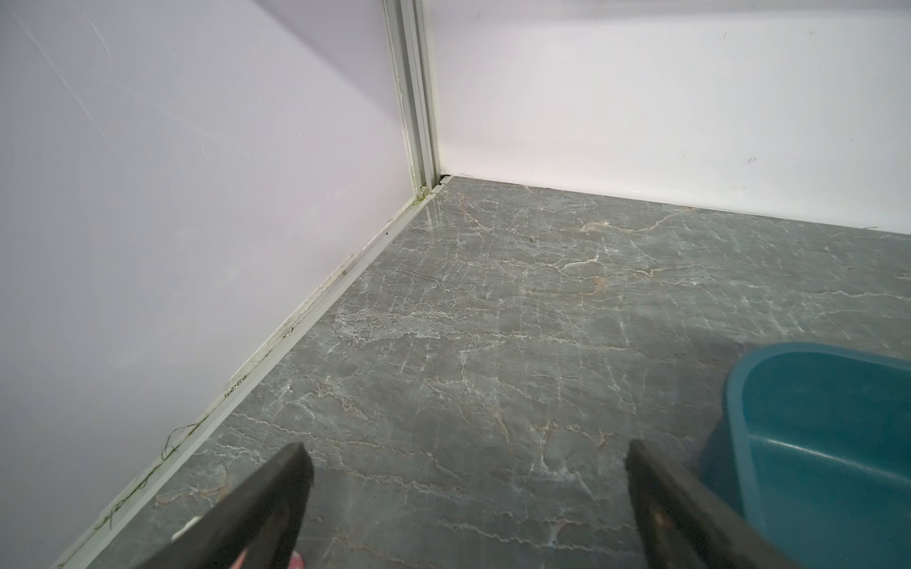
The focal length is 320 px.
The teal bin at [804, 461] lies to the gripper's right.
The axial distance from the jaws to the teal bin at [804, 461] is 5 cm.
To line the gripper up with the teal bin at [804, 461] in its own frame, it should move 18 cm right and 7 cm down.
